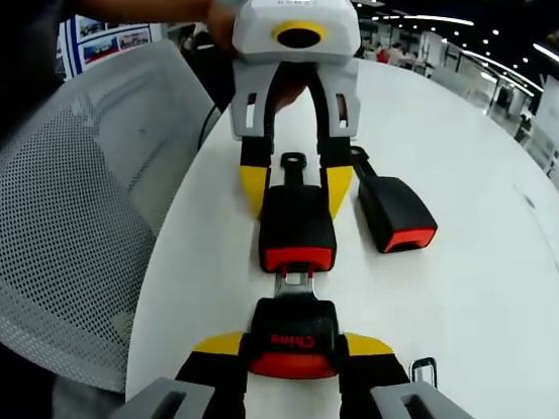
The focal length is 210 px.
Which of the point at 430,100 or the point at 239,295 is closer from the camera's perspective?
the point at 239,295

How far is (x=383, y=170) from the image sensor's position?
0.238m

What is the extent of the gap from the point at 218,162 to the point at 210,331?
0.640 ft

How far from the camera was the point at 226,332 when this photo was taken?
0.124 m

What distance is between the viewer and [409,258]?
0.510 feet

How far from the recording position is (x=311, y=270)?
5.60 inches

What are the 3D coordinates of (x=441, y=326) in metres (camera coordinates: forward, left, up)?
(0.112, -0.125, -0.087)

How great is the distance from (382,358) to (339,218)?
0.439 feet

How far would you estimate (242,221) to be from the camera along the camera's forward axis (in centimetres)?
18.9

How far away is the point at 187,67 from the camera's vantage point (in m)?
0.303

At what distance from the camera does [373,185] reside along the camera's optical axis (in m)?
0.177

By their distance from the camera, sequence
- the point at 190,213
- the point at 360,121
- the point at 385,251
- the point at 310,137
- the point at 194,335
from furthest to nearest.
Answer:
the point at 360,121, the point at 310,137, the point at 190,213, the point at 385,251, the point at 194,335

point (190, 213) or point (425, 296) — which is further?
point (190, 213)

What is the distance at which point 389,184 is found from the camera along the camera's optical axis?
17.7cm

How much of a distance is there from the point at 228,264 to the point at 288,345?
0.278ft

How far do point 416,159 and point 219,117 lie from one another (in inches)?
13.88

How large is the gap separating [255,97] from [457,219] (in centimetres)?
24.0

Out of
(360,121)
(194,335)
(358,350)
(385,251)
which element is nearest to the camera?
(358,350)

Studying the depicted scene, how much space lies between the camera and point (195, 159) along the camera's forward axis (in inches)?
10.45

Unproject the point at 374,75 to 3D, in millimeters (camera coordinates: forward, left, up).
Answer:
(714, -390, 578)

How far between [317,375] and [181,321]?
0.332 feet

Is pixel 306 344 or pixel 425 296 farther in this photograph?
pixel 425 296

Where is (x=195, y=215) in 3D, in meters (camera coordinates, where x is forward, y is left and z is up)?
(0.197, 0.081, -0.004)
